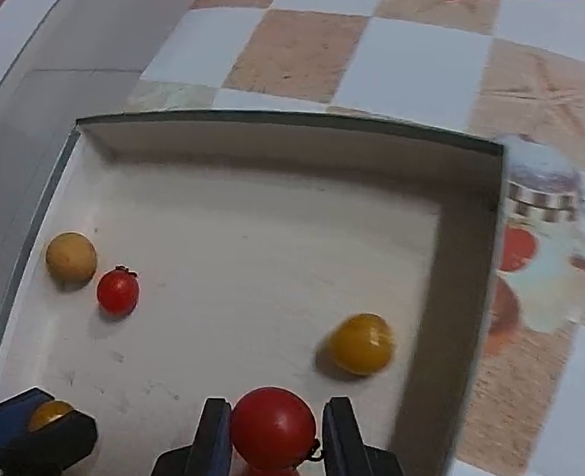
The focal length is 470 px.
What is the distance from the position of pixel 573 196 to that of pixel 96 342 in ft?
0.743

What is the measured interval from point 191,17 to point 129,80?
3.298 feet

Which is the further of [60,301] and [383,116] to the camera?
[60,301]

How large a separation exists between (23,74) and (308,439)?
176.9 centimetres

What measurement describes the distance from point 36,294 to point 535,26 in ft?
0.966

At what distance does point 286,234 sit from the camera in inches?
7.83

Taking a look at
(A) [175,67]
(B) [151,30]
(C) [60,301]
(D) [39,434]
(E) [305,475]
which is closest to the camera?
(D) [39,434]

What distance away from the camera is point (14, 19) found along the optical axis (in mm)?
1312

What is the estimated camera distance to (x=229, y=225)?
210 millimetres

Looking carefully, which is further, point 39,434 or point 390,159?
point 390,159

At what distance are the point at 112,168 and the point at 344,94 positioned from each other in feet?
0.439

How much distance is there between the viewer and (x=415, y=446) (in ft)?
0.494

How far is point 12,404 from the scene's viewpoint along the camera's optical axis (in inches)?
5.88

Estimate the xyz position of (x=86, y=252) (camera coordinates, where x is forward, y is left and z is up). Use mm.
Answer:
(218, 102, -5)

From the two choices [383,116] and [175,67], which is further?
[175,67]

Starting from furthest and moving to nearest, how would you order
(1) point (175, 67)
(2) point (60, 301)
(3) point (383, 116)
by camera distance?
(1) point (175, 67)
(2) point (60, 301)
(3) point (383, 116)

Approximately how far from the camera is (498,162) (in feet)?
0.503

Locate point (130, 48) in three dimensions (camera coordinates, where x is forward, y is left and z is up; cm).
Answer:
(123.3, 46.1, 56.4)

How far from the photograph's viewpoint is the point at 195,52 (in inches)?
10.58

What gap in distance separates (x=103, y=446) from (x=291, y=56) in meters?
0.219

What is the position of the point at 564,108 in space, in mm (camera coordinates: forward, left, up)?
(182, -122, 62)

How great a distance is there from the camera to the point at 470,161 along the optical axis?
0.532 ft

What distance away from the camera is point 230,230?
8.23 inches
